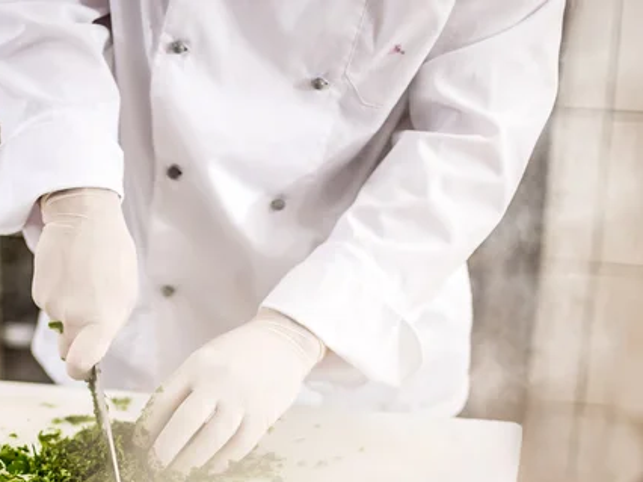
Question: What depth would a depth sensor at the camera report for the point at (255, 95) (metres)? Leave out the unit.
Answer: 1.57

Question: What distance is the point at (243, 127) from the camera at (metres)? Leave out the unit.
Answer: 1.57

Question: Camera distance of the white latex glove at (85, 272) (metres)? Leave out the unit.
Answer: 1.46

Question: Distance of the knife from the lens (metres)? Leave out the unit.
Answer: 1.36

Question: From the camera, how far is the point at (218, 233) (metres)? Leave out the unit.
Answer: 1.63

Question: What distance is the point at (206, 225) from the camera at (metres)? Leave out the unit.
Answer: 1.63

